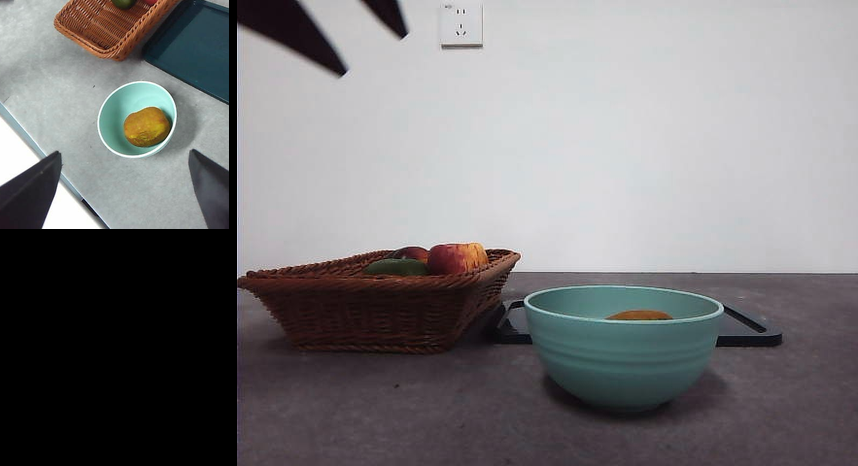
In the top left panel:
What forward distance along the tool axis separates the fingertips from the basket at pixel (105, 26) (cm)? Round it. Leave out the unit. 44
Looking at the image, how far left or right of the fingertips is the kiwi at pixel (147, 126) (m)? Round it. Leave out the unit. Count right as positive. 0.03
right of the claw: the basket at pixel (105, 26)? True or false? false
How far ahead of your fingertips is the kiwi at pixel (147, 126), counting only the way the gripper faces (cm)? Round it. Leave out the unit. 21
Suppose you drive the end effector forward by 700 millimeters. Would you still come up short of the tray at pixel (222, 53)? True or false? false
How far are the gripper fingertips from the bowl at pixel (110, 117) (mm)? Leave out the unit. 267
